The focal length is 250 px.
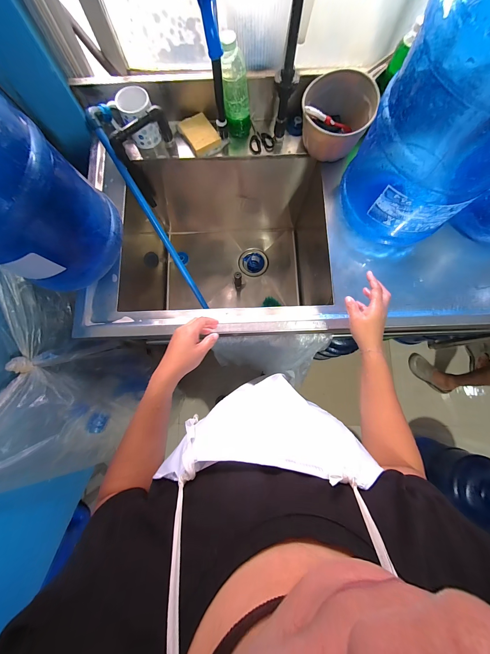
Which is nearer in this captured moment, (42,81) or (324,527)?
(324,527)

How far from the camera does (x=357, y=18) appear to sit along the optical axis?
582 millimetres

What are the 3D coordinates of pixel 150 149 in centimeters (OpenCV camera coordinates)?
(-26.3, -49.4, 69.2)

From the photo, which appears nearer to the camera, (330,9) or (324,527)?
(324,527)

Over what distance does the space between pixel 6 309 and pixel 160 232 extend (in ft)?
1.363

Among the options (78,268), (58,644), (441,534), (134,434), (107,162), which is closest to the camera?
(58,644)

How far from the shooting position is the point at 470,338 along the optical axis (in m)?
1.220

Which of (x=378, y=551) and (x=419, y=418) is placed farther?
(x=419, y=418)

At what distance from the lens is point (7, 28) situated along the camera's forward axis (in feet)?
1.828

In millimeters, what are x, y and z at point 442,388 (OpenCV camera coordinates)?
(1035, 323, 1300)

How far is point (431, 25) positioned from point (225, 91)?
0.417 m

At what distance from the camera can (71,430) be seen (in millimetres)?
679

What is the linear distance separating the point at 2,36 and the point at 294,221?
2.908 feet

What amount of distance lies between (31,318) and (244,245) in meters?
0.727

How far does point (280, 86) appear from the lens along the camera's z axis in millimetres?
550

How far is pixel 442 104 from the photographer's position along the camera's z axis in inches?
12.87

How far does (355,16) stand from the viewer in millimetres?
578

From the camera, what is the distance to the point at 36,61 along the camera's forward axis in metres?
0.621

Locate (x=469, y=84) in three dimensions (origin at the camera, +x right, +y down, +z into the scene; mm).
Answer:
(265, -287, 294)

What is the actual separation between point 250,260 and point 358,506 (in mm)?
897

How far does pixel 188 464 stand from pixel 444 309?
653 mm

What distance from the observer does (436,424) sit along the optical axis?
54.06 inches

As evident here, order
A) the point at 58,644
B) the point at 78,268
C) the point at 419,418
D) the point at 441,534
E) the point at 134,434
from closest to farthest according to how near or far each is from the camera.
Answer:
1. the point at 58,644
2. the point at 441,534
3. the point at 134,434
4. the point at 78,268
5. the point at 419,418
